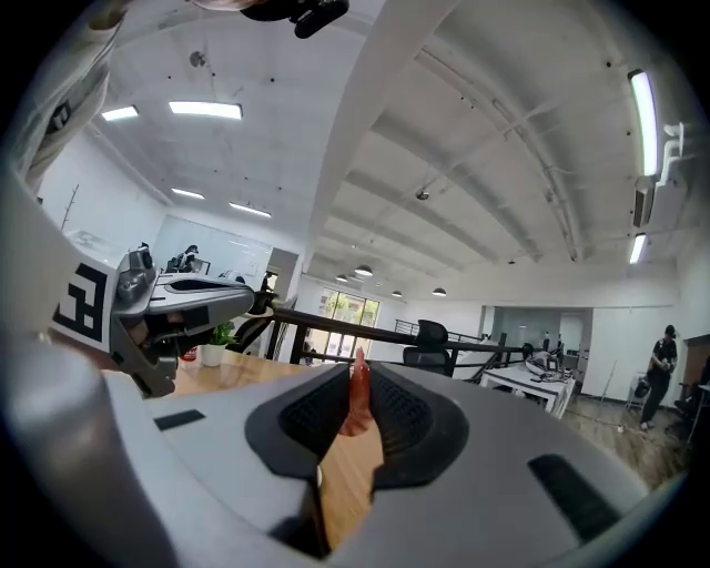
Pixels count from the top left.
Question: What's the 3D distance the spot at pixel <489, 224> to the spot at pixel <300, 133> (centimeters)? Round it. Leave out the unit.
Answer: 436

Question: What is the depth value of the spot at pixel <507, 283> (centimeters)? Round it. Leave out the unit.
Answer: 407

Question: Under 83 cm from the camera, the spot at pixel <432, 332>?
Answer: no

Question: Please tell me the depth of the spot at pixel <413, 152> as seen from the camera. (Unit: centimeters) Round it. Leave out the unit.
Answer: 204

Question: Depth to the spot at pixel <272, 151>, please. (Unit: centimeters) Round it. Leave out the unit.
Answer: 271

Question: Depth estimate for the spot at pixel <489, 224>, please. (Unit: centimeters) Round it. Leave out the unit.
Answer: 324

